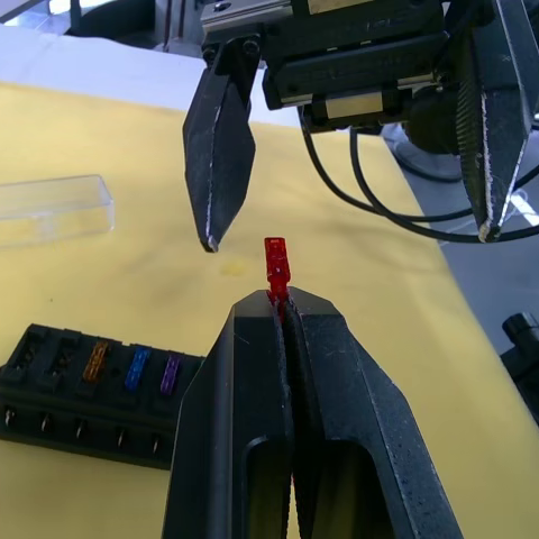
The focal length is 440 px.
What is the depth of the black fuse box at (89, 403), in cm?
18.4
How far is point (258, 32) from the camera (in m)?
0.137
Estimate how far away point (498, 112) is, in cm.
10.1
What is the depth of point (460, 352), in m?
0.268
